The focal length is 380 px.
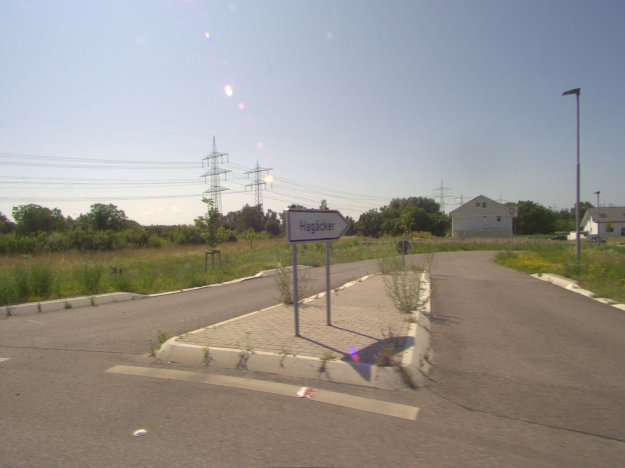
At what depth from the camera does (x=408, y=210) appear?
133ft

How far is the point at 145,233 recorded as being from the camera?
56.8 meters

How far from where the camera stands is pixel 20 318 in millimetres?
7170

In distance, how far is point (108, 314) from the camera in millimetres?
7350

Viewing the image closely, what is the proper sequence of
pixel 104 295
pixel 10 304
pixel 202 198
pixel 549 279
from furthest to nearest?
1. pixel 202 198
2. pixel 549 279
3. pixel 104 295
4. pixel 10 304

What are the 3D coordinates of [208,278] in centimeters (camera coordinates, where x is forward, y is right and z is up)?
(1237, -340, -140)

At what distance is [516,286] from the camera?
11886 millimetres

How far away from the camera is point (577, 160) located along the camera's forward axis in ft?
47.5

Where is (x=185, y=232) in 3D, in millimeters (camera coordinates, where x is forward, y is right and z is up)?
(65387, -21878, 220)

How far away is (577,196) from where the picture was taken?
14483mm

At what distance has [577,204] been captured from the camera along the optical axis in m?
14.5

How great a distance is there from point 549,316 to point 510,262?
1382 centimetres

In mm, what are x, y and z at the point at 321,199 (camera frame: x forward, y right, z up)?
(30238, 662, 2605)

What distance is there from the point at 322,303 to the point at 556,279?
29.2 ft

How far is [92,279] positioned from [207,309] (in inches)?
159

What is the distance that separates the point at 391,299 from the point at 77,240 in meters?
49.0

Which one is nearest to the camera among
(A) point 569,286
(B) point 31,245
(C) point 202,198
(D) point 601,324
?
(D) point 601,324

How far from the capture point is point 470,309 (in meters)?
7.96

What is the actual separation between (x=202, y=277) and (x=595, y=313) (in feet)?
33.0

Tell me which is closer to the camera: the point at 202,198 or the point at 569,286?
the point at 569,286

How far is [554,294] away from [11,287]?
13.1 m

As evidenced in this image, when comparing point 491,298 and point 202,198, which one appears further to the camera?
point 202,198

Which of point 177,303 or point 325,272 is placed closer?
point 177,303
